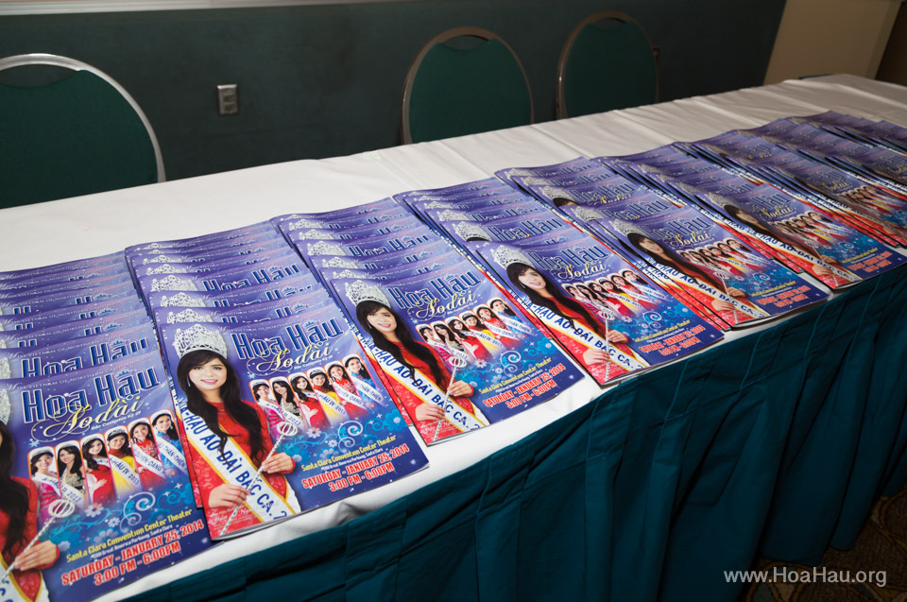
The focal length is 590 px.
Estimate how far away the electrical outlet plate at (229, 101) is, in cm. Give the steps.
Endpoints: (227, 84), (227, 115)
Physical size ≈ 9.6 cm
Size in pixels = 115 - 84 = 31 px
Depth = focal length × physical size / size in pixels = 590 × 9.6 / 31 = 182.7 cm
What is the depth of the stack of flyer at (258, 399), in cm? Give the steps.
Endpoints: (226, 231), (320, 507)
Physical size ≈ 27.1 cm
Size in pixels = √((320 - 226)² + (507 - 231)²) = 292 px
Depth = focal length × physical size / size in pixels = 590 × 27.1 / 292 = 54.8 cm
